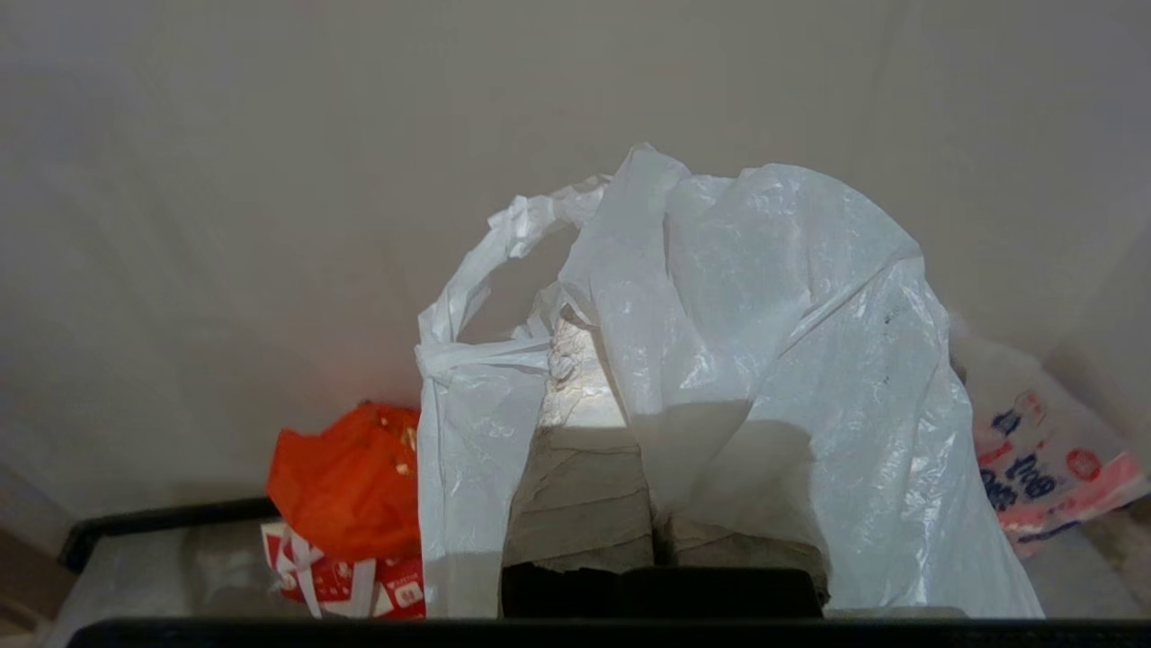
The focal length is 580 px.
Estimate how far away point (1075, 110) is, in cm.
61.1
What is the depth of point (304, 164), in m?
0.576
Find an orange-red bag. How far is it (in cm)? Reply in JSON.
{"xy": [342, 480], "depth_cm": 67.9}
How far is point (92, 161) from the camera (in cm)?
55.5
